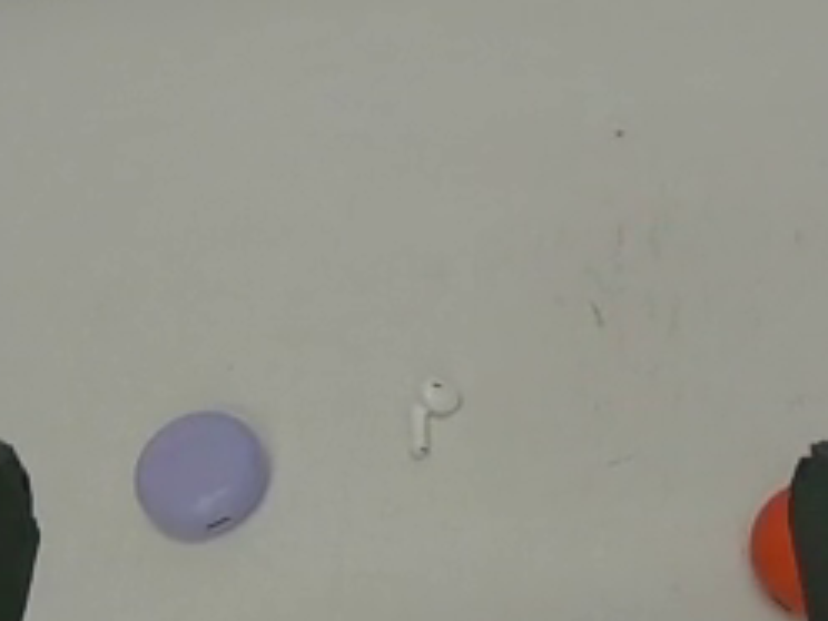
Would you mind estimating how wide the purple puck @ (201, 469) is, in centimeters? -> Roughly 4.9 cm.
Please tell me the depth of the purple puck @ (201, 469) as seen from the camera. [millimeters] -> Estimated at 477 mm.
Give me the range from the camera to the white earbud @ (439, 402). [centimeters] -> The camera is 49.7 cm from the white earbud @ (439, 402).
